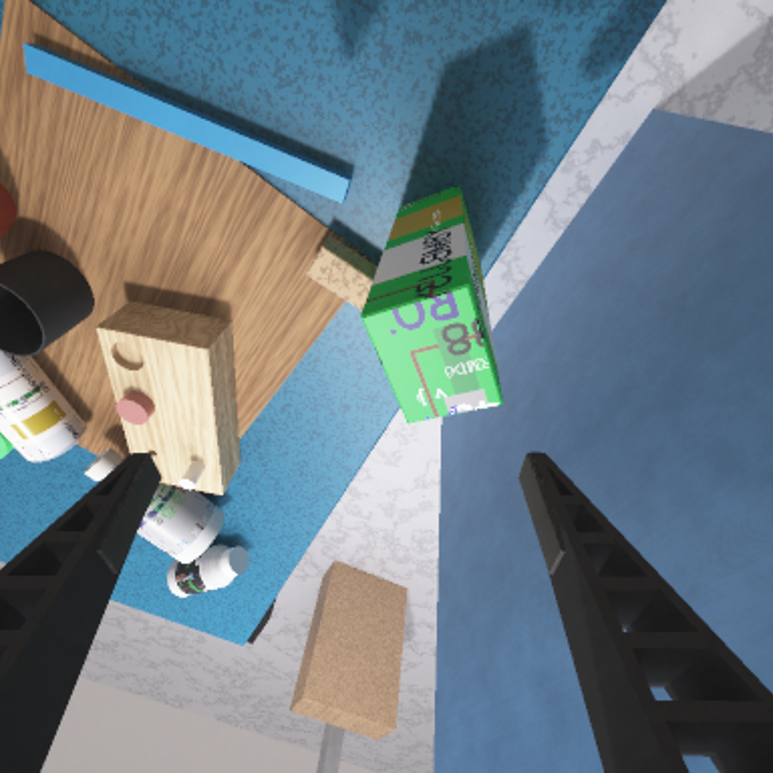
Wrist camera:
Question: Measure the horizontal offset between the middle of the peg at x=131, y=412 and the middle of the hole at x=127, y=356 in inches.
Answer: around 1.7 inches

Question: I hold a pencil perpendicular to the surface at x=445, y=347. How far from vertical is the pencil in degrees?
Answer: around 0 deg

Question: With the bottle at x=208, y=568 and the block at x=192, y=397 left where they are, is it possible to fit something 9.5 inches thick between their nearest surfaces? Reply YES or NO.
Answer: NO

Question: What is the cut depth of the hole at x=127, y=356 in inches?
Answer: around 0.3 inches

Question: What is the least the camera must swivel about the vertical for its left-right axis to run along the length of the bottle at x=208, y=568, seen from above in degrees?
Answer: around 32 deg

